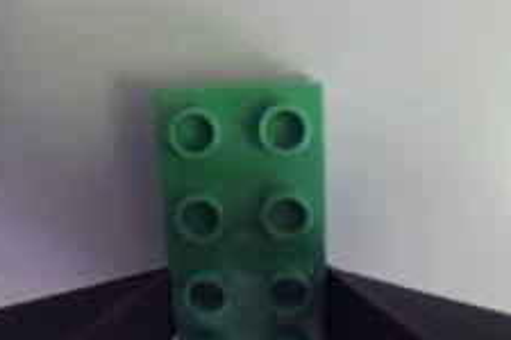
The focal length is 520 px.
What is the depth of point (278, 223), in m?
0.10
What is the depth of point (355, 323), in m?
0.08
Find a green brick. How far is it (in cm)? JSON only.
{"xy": [239, 132], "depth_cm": 9.7}
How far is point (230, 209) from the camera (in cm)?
10.0
